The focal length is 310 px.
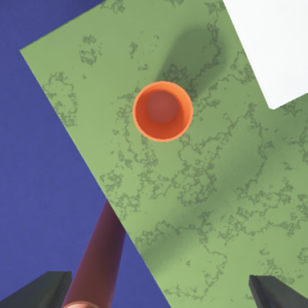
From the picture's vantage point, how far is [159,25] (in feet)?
1.511

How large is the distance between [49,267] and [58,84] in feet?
4.463

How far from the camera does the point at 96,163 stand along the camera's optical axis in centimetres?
51.1

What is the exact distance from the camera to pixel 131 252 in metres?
1.570

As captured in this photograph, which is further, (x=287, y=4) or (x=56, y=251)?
(x=56, y=251)

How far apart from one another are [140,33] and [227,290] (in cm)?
46.1

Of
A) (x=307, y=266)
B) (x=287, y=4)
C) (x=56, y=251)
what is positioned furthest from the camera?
(x=56, y=251)

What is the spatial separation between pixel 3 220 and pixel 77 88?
1.291 meters

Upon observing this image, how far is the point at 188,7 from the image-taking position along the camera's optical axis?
455mm

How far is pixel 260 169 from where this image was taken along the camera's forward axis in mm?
511

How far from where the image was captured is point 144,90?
0.410 meters

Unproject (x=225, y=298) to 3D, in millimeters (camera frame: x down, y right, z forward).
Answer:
(262, 130, 568)

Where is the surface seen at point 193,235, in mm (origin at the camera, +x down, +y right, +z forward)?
(140, 68, 539)

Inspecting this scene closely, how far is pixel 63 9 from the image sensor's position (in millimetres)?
1310

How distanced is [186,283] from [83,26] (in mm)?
461

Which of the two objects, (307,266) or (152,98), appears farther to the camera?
(307,266)

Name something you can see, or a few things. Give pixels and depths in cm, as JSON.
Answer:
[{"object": "box", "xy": [297, 42], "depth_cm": 44.5}, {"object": "cup", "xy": [163, 112], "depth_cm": 48.6}]

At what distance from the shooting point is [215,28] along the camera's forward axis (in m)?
0.461
